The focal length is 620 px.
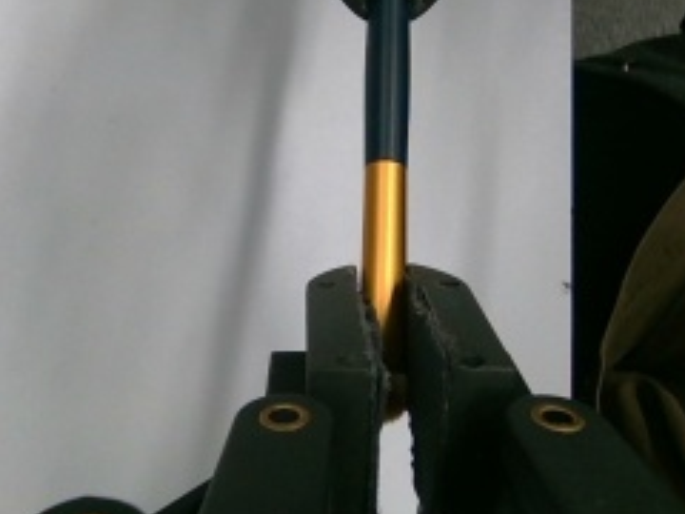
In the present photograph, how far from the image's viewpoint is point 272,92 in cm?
21.1

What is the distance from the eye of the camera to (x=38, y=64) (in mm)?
209

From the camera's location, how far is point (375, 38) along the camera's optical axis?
0.111m

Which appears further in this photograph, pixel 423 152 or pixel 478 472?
pixel 423 152

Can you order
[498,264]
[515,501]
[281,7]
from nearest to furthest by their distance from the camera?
[515,501], [498,264], [281,7]

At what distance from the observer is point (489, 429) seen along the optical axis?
7.7 cm

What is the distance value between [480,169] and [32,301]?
0.147 meters

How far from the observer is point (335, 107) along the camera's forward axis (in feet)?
0.691

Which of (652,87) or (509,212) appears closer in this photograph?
(509,212)

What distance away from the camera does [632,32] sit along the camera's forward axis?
1053 mm

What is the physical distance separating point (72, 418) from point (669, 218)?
0.888ft

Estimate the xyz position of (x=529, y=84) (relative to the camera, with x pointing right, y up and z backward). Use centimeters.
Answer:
(6.5, 6.0, -21.8)

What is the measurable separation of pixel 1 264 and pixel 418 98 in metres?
0.144

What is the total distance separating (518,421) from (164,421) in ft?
0.433

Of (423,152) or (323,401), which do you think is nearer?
(323,401)

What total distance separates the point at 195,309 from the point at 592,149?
0.250 metres

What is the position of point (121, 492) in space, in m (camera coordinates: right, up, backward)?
(-0.062, -0.066, -0.170)

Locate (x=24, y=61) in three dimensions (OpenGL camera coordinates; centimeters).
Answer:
(-10.8, 6.6, -20.9)

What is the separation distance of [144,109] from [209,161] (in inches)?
1.15

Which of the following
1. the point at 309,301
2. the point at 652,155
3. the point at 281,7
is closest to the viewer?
the point at 309,301

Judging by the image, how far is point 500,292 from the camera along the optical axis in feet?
0.637

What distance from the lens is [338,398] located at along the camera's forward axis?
0.256ft

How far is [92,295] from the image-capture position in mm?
186
